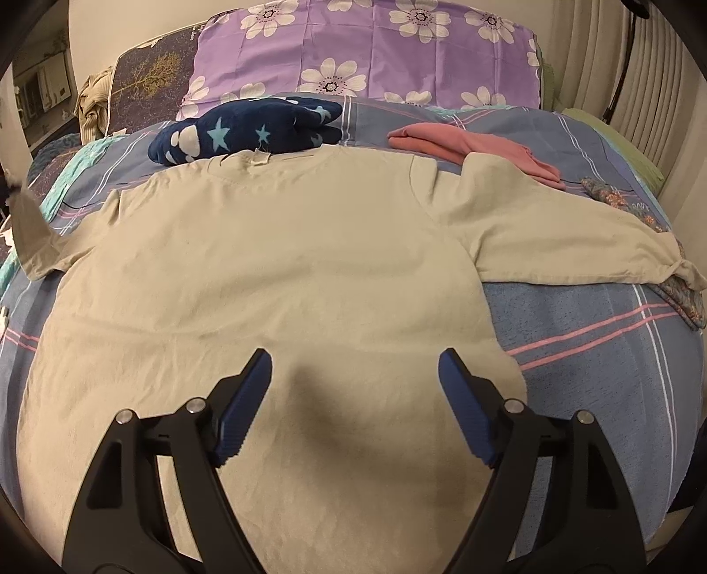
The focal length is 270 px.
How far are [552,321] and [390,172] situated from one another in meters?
0.222

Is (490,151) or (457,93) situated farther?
(457,93)

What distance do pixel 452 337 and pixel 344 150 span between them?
0.278 m

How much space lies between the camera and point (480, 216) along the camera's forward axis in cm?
23.1

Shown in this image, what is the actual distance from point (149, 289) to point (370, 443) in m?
0.210

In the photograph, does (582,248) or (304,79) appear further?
(304,79)

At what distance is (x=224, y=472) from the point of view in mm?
107

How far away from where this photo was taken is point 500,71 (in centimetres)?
71.8

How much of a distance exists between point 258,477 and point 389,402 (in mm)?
82

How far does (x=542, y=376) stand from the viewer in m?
0.145

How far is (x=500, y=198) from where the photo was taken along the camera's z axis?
240mm

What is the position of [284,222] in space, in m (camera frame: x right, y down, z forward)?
(-0.063, -0.053, 0.238)

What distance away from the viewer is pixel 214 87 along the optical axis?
741 millimetres

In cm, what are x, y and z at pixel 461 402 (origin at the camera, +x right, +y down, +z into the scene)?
(4.0, 4.5, 8.8)

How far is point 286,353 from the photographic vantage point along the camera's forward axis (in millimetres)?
153

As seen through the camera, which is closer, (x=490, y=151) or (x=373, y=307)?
(x=373, y=307)

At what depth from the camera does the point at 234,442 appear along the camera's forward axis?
0.067 m

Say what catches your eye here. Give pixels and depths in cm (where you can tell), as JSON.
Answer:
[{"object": "blue plaid blanket", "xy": [587, 336]}, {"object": "purple flowered pillow", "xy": [366, 49], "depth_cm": 71.8}, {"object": "folded navy star-print garment", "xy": [247, 128], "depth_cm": 33.1}, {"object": "folded pink garment", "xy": [468, 141], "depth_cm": 29.1}, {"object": "small beige cotton T-shirt", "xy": [265, 274], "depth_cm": 19.9}]
